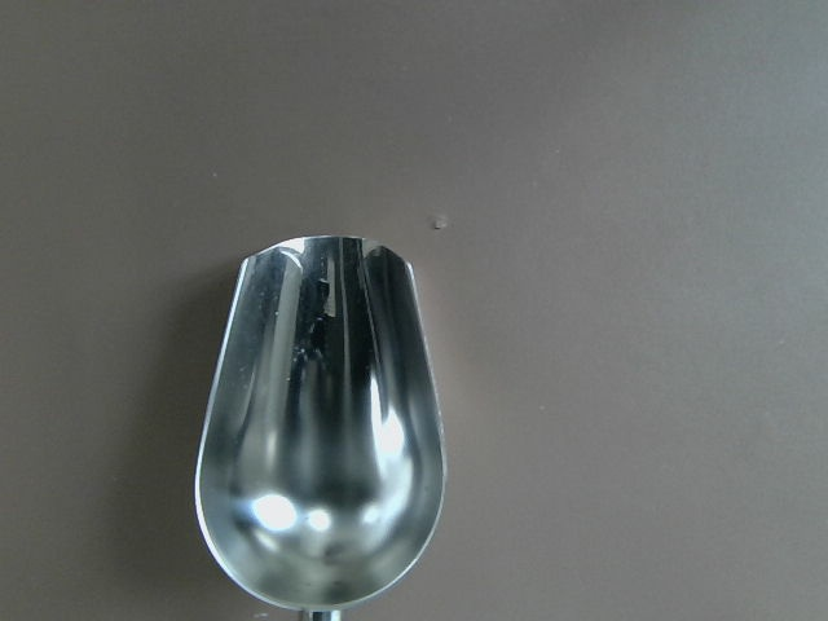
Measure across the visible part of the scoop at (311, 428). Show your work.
True size ≈ 9.2 cm
Endpoints: (203, 428), (441, 428)
Size in pixels = 441 - 203 = 238 px
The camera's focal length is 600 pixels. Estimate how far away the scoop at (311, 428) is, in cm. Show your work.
Depth = focal length * true size / size in pixels = 600 * 9.2 / 238 = 23.2 cm
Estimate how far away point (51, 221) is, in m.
0.261
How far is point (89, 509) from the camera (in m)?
0.270
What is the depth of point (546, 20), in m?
0.258
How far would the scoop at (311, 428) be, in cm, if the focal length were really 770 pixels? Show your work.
Depth = focal length * true size / size in pixels = 770 * 9.2 / 238 = 29.8 cm
